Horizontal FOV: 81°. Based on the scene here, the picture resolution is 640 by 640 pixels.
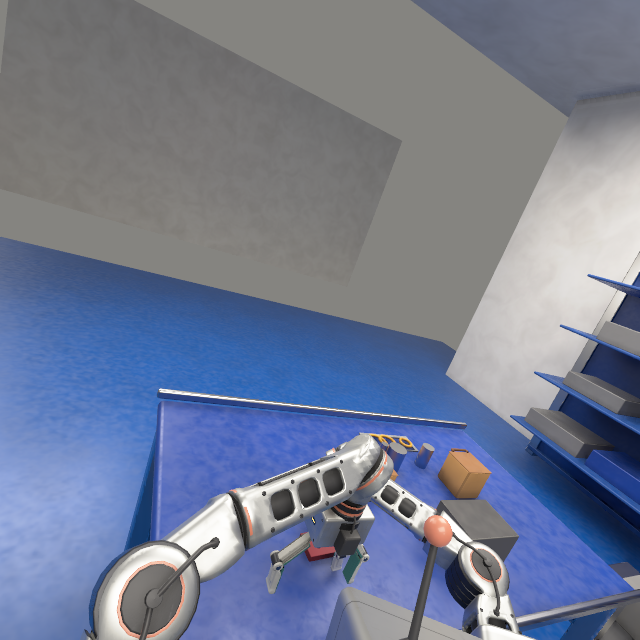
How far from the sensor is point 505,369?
5.07m

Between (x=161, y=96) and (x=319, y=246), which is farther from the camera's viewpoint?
(x=319, y=246)

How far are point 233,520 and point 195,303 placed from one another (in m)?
4.90

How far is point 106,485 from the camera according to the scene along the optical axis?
1936mm

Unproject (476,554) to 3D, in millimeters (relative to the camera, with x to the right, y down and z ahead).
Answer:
(300, 449, 713)

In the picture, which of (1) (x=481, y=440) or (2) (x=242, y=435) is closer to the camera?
(2) (x=242, y=435)

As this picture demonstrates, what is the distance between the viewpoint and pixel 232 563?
0.42 m

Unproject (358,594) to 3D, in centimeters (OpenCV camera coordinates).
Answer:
(3.9, 28.1, 38.1)

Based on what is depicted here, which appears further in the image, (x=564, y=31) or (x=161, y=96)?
(x=161, y=96)

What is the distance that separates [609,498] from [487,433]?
3.894 ft

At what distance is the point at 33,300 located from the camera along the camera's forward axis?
3.55 meters

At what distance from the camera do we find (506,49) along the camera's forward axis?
4411 mm

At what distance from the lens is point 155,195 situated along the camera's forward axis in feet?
27.69

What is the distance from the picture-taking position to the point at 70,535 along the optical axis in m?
1.64

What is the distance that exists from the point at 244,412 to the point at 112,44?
895.5cm

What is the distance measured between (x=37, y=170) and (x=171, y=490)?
9.15 meters

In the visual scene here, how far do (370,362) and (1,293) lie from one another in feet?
13.71

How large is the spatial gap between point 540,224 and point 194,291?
16.261 feet

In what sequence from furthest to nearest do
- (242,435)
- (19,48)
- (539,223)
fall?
(19,48) > (539,223) > (242,435)

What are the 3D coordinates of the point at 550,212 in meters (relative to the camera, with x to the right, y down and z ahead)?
(3.065, -1.429, 4.950)

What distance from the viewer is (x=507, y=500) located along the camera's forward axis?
1507 millimetres

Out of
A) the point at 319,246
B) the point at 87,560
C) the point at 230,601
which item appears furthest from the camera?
the point at 319,246

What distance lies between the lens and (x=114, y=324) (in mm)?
3661
